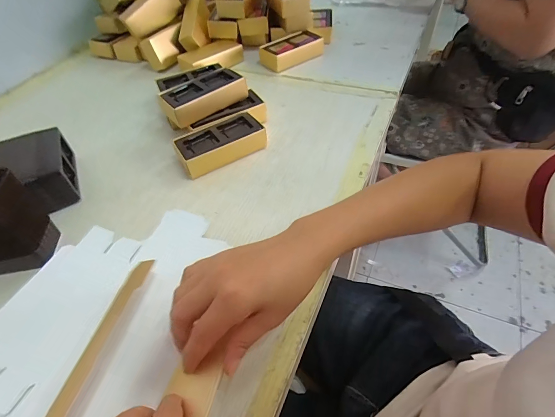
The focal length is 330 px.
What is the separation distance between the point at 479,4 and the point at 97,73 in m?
0.769

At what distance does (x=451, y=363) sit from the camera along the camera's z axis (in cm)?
36.5

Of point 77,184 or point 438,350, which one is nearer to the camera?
point 438,350

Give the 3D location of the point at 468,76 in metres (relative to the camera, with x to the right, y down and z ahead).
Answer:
(0.454, -0.314, 0.777)

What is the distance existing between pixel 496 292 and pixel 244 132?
1040 mm

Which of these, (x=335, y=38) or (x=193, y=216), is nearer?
(x=193, y=216)

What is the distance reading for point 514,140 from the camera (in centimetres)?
78.1

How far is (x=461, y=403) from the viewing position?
0.282m

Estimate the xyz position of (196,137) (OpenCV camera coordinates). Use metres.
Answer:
(-0.110, -0.096, 0.442)

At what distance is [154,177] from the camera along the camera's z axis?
17.18 inches

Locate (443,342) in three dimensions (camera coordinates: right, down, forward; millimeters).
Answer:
(199, 161, 393)

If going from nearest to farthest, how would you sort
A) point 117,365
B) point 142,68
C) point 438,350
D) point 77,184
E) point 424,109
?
point 117,365 < point 438,350 < point 77,184 < point 142,68 < point 424,109

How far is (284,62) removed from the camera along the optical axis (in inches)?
23.41

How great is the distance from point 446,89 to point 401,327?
650 millimetres

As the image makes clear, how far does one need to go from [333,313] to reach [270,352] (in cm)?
23.8

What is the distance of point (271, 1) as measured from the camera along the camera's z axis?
65.7cm

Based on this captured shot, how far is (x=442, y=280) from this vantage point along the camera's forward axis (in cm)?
108.7

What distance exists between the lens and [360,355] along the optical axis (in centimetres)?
43.3

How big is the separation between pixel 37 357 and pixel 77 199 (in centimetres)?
20.6

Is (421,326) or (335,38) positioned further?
(335,38)

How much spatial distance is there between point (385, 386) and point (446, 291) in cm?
80.5

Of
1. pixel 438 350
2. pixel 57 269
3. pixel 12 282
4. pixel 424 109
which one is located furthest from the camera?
pixel 424 109

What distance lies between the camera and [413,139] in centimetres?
83.0
